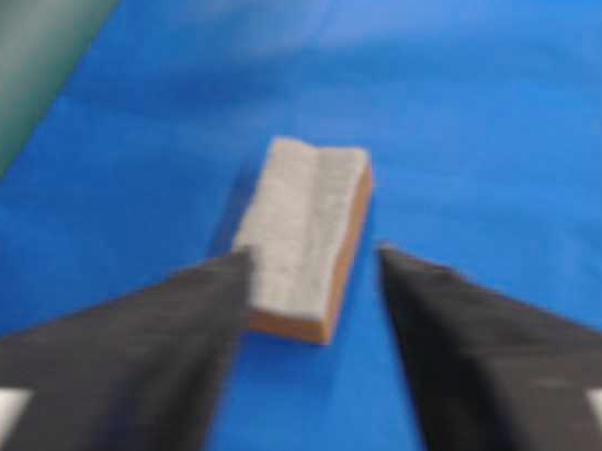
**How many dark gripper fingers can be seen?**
There are two dark gripper fingers.

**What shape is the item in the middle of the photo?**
A rectangular block

**What's the distance to the spot at pixel (319, 176) from the camera position? A rough figure will do.**
35 cm.

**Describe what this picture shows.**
A small block with a pale top and orange-brown sides lies on a blue surface, with two blurry dark gripper fingers in front and part of a greenish object in the top left corner.

